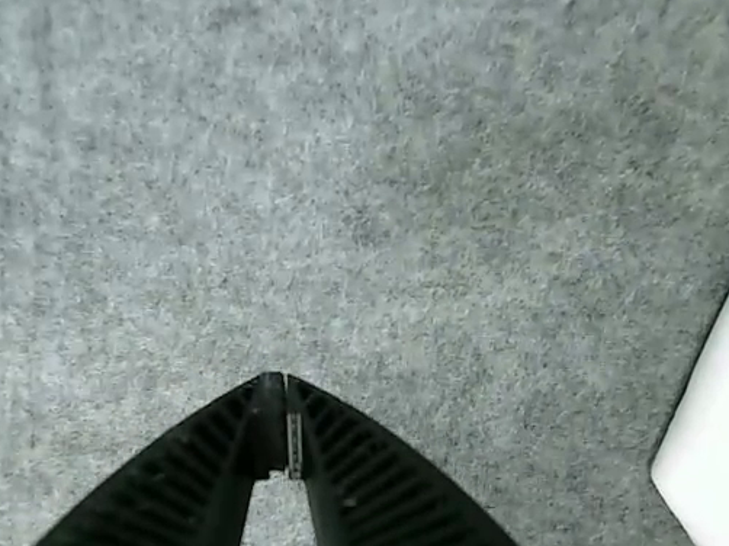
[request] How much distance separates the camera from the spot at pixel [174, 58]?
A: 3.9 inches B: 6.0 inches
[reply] B: 6.0 inches
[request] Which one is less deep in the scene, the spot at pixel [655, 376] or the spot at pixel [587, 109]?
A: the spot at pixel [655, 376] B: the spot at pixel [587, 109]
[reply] B: the spot at pixel [587, 109]
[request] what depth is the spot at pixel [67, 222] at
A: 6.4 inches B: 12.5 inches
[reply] A: 6.4 inches
